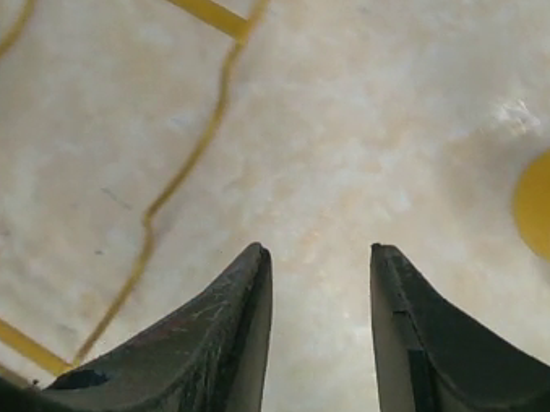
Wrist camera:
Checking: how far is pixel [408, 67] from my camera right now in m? 0.381
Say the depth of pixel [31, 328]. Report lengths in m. 0.458
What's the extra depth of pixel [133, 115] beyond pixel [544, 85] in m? 0.055
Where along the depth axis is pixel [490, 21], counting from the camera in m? 0.367
